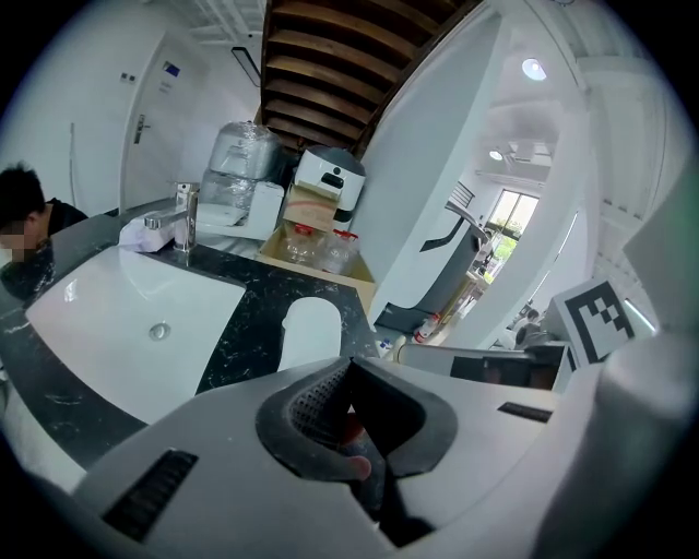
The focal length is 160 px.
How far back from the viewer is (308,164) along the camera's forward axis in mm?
1046

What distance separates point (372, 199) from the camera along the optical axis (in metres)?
1.215

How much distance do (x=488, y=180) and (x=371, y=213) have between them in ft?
23.269

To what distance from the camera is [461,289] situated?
1.303 metres

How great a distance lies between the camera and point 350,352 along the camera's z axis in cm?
29.7

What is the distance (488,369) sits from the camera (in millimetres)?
80

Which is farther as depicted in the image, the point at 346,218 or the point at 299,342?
the point at 346,218

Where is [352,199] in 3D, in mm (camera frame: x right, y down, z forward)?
(27, -624, 1244)

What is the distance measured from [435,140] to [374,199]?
0.617 m

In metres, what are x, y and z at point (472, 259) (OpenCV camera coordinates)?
(0.959, -0.142, 1.111)

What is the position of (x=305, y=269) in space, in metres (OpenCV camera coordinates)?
(-0.181, -0.035, 0.674)

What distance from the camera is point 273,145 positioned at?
40.53 inches

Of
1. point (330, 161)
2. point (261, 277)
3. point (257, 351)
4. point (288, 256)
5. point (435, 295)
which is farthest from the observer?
point (435, 295)

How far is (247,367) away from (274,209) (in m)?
0.931

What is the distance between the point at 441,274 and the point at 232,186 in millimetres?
1740

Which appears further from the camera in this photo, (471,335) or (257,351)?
(471,335)

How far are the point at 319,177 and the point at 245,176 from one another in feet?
1.948

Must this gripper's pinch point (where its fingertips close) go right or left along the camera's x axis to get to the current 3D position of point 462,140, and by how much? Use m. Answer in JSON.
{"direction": "right", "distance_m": 0.464}

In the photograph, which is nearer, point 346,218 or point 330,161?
point 330,161

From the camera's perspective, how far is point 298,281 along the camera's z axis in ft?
1.402

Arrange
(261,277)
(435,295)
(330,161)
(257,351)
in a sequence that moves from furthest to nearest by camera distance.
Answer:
(435,295)
(330,161)
(261,277)
(257,351)

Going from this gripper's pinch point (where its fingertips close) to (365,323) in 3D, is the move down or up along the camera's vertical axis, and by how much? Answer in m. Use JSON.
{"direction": "down", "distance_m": 0.058}

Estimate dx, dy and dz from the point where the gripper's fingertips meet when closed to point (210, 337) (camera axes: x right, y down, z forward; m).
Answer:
(-0.219, 0.039, 0.092)

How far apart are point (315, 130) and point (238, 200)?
4.674 ft

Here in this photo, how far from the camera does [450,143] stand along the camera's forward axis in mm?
526

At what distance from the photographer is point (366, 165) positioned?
1683 mm

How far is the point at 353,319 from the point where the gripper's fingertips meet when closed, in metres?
0.280
